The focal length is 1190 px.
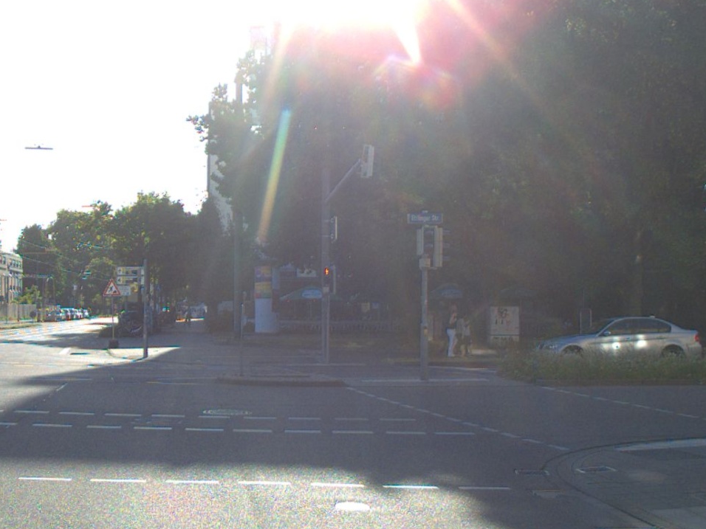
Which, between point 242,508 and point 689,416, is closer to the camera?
point 242,508

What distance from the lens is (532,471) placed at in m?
12.8

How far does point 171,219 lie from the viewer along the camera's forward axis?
75.4m

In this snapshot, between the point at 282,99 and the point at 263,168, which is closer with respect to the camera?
the point at 263,168

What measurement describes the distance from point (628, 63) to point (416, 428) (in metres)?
30.0

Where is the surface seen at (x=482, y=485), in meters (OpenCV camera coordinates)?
(1.24, 2.03, 11.58)

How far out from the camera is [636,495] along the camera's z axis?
434 inches

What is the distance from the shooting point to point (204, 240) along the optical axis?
3074 inches

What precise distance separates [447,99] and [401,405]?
83.7 ft

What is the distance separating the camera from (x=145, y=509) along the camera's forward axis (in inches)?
371

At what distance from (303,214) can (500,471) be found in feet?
120

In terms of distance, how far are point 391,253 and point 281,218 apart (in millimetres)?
7225

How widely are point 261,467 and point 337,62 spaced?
35.7 metres

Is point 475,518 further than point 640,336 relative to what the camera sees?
No

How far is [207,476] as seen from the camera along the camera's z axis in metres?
11.4

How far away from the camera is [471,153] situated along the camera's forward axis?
43.6 metres

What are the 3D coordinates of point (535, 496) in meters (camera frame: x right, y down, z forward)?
(1.65, 2.01, 10.96)

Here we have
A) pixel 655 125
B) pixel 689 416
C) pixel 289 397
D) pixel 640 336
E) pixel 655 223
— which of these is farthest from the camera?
pixel 655 125

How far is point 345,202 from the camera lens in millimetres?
46530

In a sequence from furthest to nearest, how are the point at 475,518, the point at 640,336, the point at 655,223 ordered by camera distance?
1. the point at 655,223
2. the point at 640,336
3. the point at 475,518

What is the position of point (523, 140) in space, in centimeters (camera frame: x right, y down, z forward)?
(591, -412, 4261)

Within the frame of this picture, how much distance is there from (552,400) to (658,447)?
6.70 m

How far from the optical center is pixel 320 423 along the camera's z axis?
1738 cm
